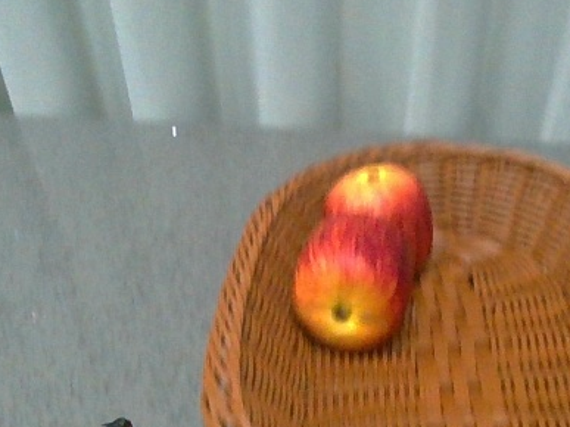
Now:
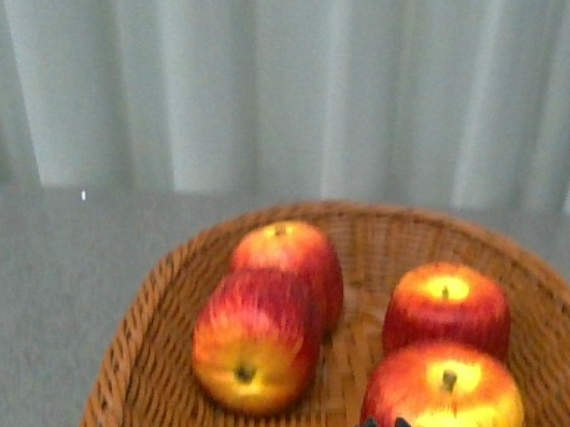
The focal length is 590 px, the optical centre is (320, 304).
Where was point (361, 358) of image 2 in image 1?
[449, 299]
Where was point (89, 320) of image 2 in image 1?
[191, 256]
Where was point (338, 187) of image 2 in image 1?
[422, 121]
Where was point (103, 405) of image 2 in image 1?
[223, 341]
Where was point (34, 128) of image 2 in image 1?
[128, 65]
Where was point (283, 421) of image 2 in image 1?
[376, 357]
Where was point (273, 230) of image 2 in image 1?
[365, 174]
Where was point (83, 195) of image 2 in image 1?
[173, 130]
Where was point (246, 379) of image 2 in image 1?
[343, 318]
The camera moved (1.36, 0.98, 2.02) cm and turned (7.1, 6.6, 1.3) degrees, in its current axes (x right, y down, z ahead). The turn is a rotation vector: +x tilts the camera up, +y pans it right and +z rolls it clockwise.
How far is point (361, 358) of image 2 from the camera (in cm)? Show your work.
In image 1: (449, 299)
Lens distortion: small
Without the rotation = (449, 299) rotated by (-7.1, -6.6, -1.3) degrees = (380, 370)
Shift in x = 380 - 361 = 19 px
Pixels from centre = 380 - 320 = 60 px
Depth = (focal length × move right - pixels from centre × move ahead) / shift = (590 × 1.36 - 60 × 2.02) / 19 = (802.4 - 121.2) / 19 = 681.2 / 19 = 35.9 cm
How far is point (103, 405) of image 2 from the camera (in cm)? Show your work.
In image 1: (223, 341)
Lens distortion: small
Without the rotation = (223, 341) rotated by (-7.1, -6.6, -1.3) degrees = (151, 421)
Shift in x = 151 - 103 = 48 px
Pixels from centre = 151 - 320 = -169 px
Depth = (focal length × move right - pixels from centre × move ahead) / shift = (590 × 1.36 - (-169) × 2.02) / 48 = (802.4 - (-341.38)) / 48 = 1143.78 / 48 = 23.8 cm
